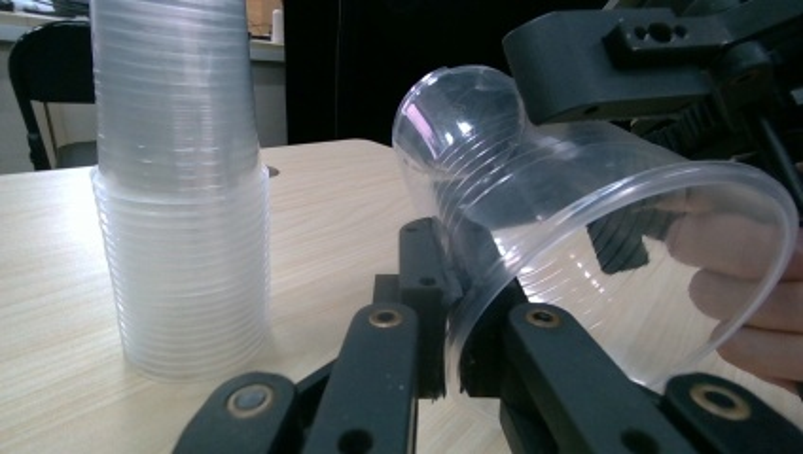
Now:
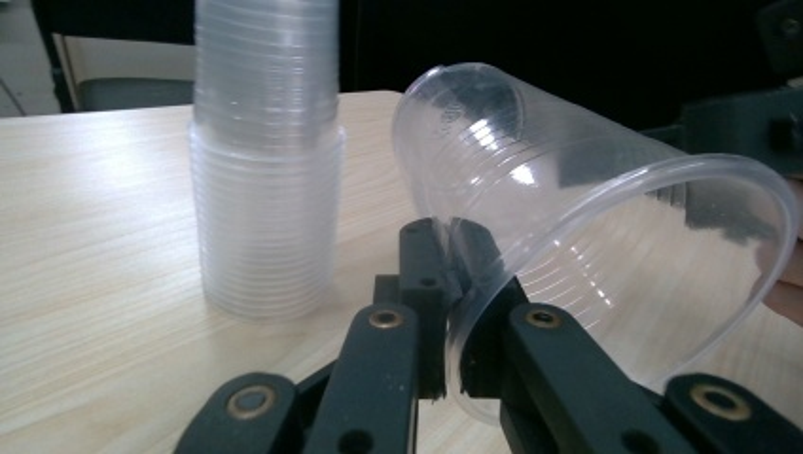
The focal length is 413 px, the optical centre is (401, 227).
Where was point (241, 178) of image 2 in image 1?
[150, 223]
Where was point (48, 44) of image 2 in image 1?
[25, 111]
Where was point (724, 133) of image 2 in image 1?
moved
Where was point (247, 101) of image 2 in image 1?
[152, 141]
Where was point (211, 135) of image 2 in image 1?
[118, 182]
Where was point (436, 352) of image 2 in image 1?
on the gripper
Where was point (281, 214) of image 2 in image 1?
[198, 260]
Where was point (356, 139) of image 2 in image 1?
[318, 187]
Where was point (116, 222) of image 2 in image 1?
[41, 280]
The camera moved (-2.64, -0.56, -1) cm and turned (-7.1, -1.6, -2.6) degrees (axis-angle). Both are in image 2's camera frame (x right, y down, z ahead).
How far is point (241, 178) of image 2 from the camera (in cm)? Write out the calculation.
In image 1: (150, 223)
Lens distortion: small
Corrected for the turn = (150, 223) rotated by (7.1, 1.6, 2.6) degrees = (165, 161)
Shift in x = 165 − 241 = -76 px
Pixels from centre = 165 − 401 = -236 px
Depth = (focal length × move right − pixels from centre × move ahead) / shift = (413 × (-2.64) − (-236) × (-1)) / (-76) = (-1090.32 − 236) / (-76) = -1326.32 / (-76) = 17.5 cm
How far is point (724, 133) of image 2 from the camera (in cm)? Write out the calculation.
In image 1: it moved, so can't triangulate
Estimated depth ≈ 10.5 cm
